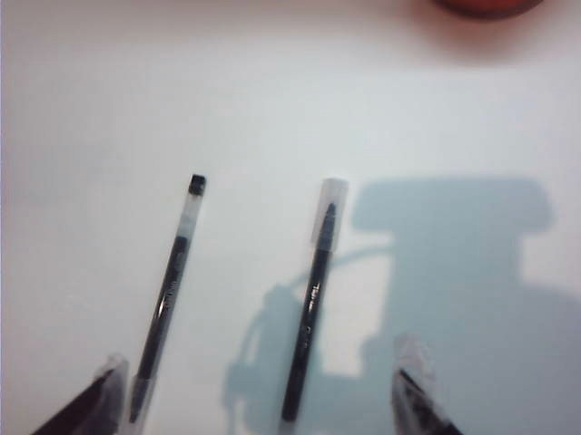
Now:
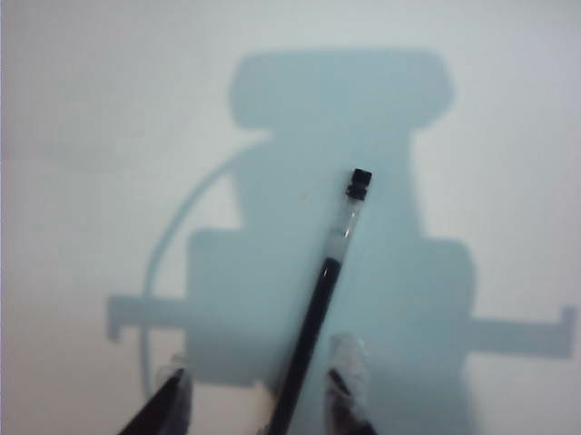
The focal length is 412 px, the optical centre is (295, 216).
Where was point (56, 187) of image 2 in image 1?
[22, 217]
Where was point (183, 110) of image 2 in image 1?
[96, 155]
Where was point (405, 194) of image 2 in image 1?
[226, 186]
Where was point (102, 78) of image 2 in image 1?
[52, 144]
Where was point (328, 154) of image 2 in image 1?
[179, 168]
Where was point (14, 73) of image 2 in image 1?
[6, 151]
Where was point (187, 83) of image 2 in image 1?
[98, 139]
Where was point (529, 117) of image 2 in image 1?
[299, 122]
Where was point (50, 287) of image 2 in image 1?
[12, 286]
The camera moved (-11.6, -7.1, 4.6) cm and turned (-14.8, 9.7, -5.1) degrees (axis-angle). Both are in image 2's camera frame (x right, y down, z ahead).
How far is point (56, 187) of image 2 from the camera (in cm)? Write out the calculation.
Match in image 1: (22, 217)
Lens distortion: small
Corrected for the turn = (22, 217) rotated by (14.8, -9.7, 5.1) degrees = (-102, 67)
Disparity in x = -102 - 56 = -158 px
Pixels from centre = -102 - 295 = -397 px
Depth = (focal length * move right - pixels from centre * move ahead) / disparity = (412 * (-11.6) - (-397) * 4.6) / (-158) = (-4779.2 - (-1826.2)) / (-158) = -2953 / (-158) = 18.7 cm
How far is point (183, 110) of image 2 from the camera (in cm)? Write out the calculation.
Match in image 1: (96, 155)
Lens distortion: small
Corrected for the turn = (96, 155) rotated by (14.8, -9.7, 5.1) degrees = (-9, 0)
Disparity in x = -9 - 183 = -192 px
Pixels from centre = -9 - 295 = -304 px
Depth = (focal length * move right - pixels from centre * move ahead) / disparity = (412 * (-11.6) - (-304) * 4.6) / (-192) = (-4779.2 - (-1398.4)) / (-192) = -3380.8 / (-192) = 17.6 cm
